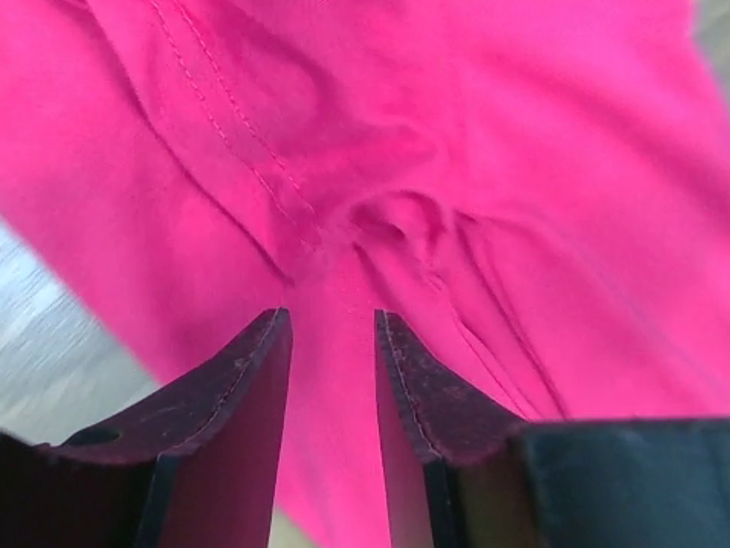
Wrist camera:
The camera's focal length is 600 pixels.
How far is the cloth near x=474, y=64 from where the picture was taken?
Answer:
Roughly 18.7 cm.
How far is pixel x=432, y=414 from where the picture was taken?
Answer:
Roughly 8.2 cm.
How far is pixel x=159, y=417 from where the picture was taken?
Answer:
Roughly 8.2 cm.
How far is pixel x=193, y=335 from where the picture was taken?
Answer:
Roughly 18.5 cm.
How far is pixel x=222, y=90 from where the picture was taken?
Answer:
Roughly 17.0 cm.
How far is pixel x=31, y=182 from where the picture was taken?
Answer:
Roughly 16.0 cm.
